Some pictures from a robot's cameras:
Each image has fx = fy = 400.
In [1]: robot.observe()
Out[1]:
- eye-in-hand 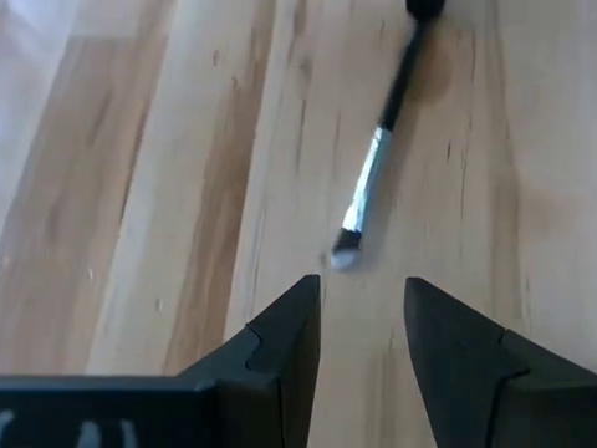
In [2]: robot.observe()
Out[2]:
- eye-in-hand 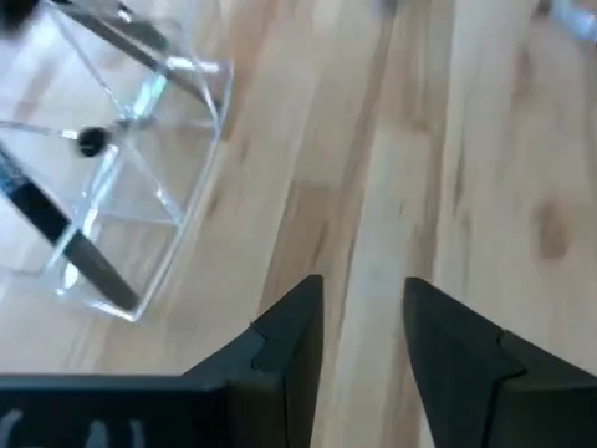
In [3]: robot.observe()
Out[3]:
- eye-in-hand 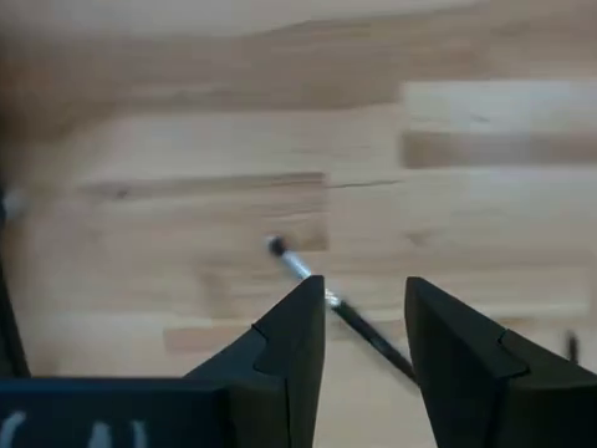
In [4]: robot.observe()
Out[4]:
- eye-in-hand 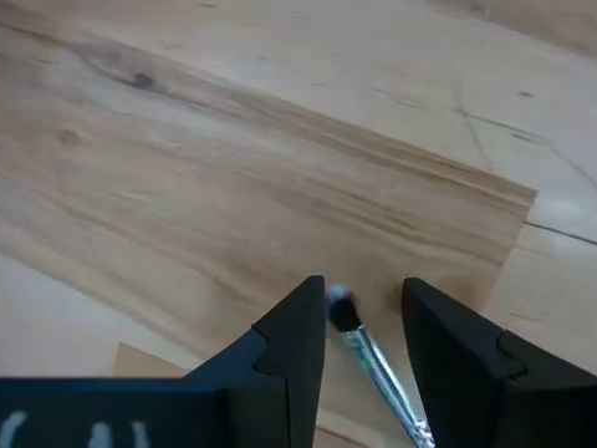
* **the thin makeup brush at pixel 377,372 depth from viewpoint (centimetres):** 12
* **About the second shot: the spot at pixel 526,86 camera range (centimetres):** 26
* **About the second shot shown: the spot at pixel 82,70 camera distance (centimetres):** 29
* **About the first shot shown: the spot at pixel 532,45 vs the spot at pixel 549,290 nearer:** spot at pixel 549,290
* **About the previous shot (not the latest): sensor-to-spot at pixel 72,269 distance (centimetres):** 24
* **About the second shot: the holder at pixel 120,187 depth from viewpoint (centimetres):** 25
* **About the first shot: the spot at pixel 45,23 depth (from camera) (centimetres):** 19
